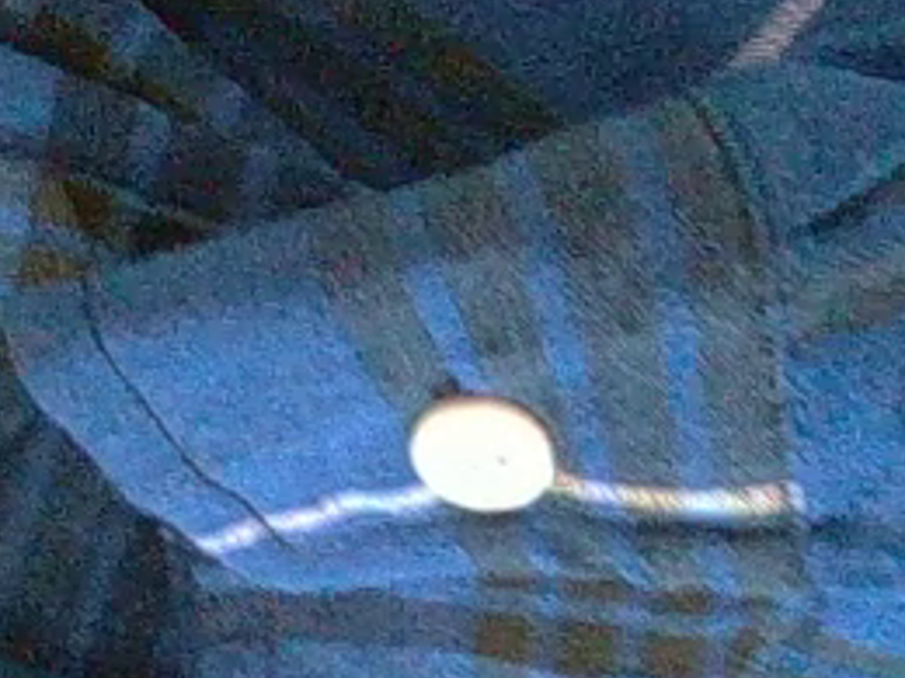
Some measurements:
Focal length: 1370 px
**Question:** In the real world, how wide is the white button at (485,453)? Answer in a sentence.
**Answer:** It measures about 1.2 cm.

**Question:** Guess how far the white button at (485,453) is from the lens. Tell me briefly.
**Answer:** About 11.6 cm.

